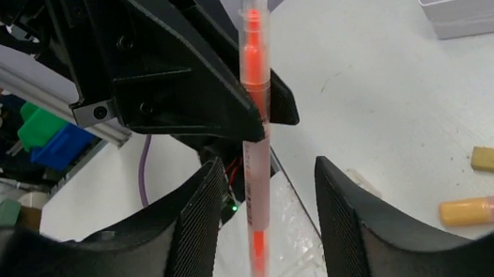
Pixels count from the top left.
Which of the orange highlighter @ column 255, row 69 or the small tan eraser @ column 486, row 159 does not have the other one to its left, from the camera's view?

the orange highlighter

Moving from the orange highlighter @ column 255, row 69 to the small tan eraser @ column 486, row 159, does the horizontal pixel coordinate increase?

yes

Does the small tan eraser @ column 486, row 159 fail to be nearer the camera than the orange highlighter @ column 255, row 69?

yes

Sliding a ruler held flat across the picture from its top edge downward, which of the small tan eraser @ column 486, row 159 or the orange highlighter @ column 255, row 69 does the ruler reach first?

the orange highlighter

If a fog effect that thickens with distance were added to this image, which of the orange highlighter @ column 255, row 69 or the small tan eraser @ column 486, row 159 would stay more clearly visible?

the orange highlighter

